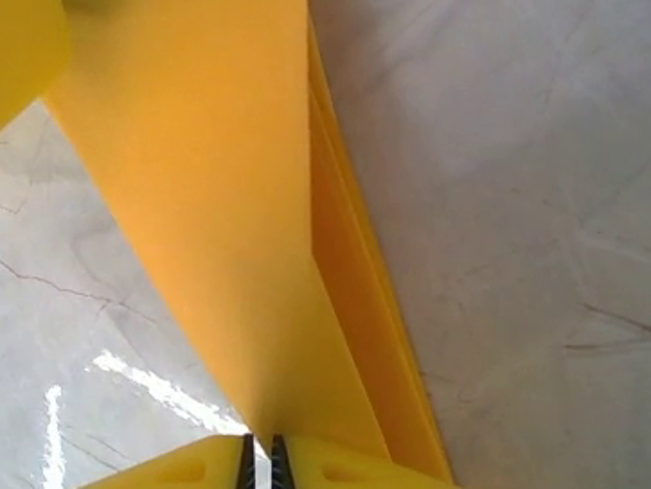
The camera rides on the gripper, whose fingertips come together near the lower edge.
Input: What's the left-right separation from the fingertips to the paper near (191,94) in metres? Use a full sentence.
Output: Lining my fingers up with the paper near (191,94) takes a sideways move of 0.009 m left.
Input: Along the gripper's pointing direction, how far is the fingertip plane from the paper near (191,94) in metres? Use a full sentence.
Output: Only counting the approach direction, the paper near (191,94) is forward of the fingertip plane by 0.015 m.
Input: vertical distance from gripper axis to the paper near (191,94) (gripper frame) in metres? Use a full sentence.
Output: In the end effector's frame, the paper near (191,94)'s up/down displacement from the approach line is 0.047 m up.
